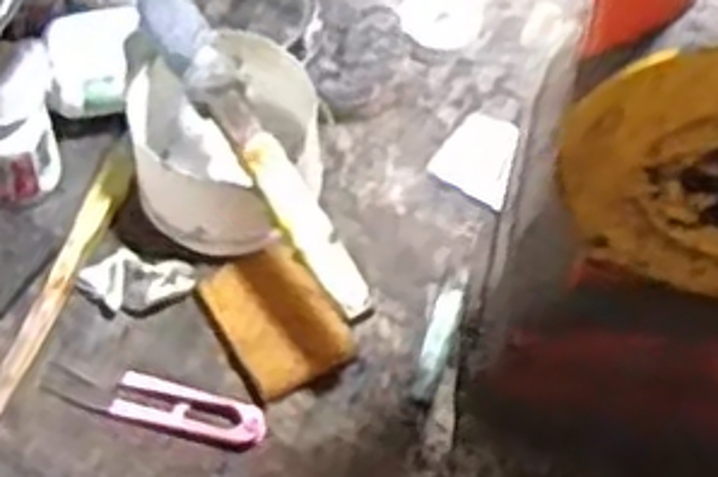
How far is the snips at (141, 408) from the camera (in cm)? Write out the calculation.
Edges: (46, 373), (265, 434)
Real span ≈ 10.1 cm
Span in the image = √((265 − 46)² + (434 − 373)²) = 227 px
Focal length ≈ 1350 px
Distance = focal length × real span ÷ span in the image = 1350 × 10.1 ÷ 227 = 60.1 cm
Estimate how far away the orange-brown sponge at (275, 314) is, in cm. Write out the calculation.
Edges: (241, 258), (315, 385)
Real span ≈ 6.8 cm
Span in the image = √((315 − 241)² + (385 − 258)²) = 147 px
Distance = focal length × real span ÷ span in the image = 1350 × 6.8 ÷ 147 = 62.4 cm
